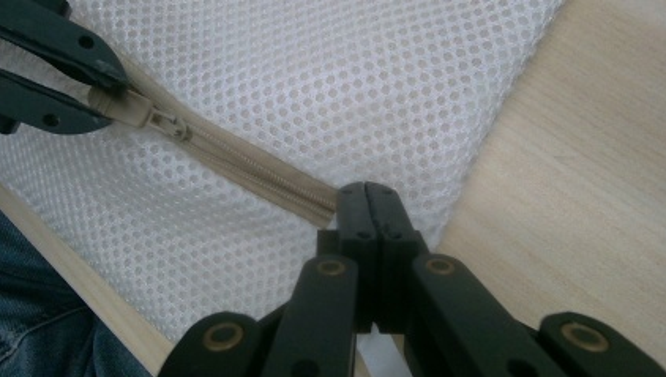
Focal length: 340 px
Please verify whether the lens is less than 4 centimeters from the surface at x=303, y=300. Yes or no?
no

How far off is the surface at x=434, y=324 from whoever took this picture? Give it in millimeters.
55 millimeters

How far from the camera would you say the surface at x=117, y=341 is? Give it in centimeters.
20.4 centimeters

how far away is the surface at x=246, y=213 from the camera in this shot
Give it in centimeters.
10.1 centimeters

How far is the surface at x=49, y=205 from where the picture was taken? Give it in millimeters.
131 millimeters

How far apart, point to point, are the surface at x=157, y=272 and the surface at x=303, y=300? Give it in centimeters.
8.4 centimeters

